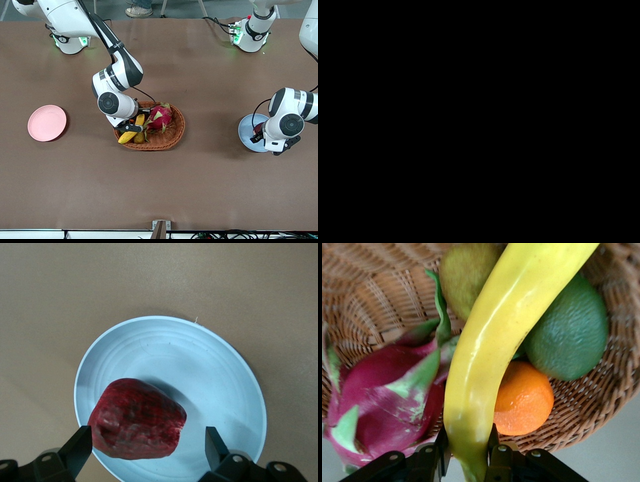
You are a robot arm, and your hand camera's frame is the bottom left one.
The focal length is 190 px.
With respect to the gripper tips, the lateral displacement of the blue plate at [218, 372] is 2.5 in right.
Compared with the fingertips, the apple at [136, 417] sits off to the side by 0.3 in left.
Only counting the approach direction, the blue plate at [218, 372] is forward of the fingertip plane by 0.9 in.
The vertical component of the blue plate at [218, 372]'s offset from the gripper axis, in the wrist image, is 2.1 in up.
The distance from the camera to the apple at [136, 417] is 5.8 in.
